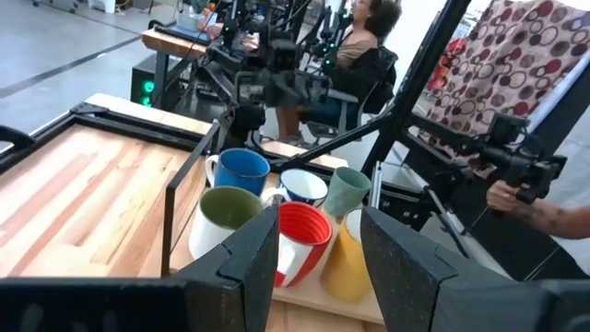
Q: Say the move that gets the fingers lined up with the yellow mug. Reply in plain English.
A: Slide 5.8 centimetres right and 23.3 centimetres down.
Q: Is the white handle at 271,192 left or right of the gripper, and by how much? Reply in plain English.
A: Should be 5.1 centimetres left.
Q: you're the gripper. is the wooden board at 308,295 less than 90 centimetres from your fingertips? Return a boolean.
A: True
Q: How far away from the viewer does the yellow mug sit? Reply in plain English.
A: I'd estimate 42.9 centimetres.
